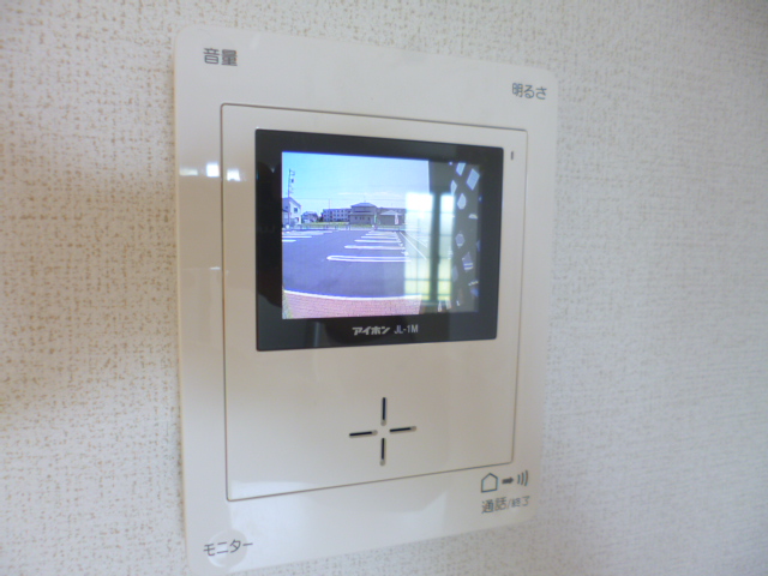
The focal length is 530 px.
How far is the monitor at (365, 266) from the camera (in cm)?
18.6
